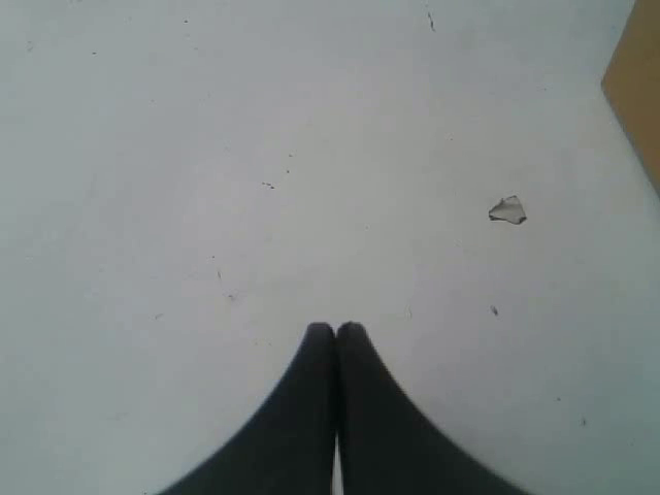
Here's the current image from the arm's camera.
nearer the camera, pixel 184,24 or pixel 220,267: Pixel 220,267
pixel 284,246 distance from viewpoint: 28.1 centimetres
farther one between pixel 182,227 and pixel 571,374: Pixel 182,227
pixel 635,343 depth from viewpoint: 24.1 centimetres
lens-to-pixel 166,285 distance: 26.5 centimetres
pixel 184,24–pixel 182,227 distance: 23.8 centimetres
